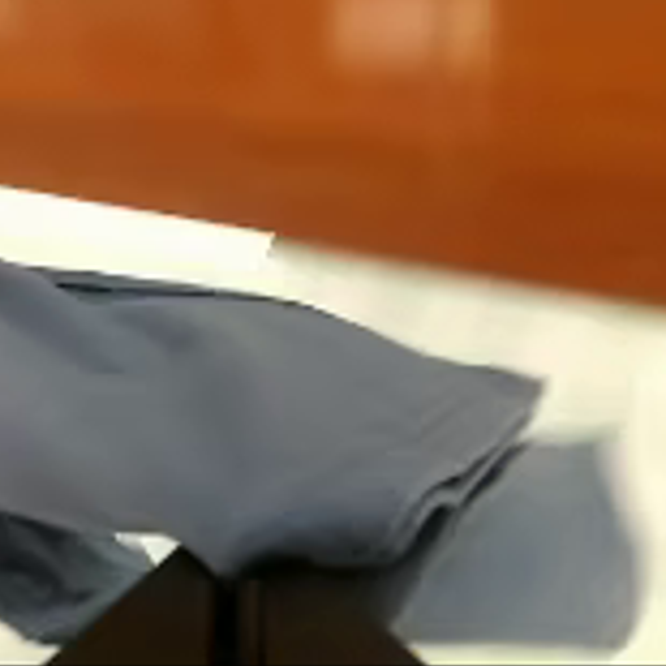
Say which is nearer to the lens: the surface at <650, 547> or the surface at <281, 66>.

The surface at <650, 547>.

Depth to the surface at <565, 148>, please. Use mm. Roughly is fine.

Around 678 millimetres.

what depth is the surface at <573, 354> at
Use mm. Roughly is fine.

Around 663 millimetres.

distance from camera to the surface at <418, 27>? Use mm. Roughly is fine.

Around 647 millimetres.

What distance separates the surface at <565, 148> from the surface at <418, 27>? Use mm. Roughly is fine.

Around 126 millimetres.

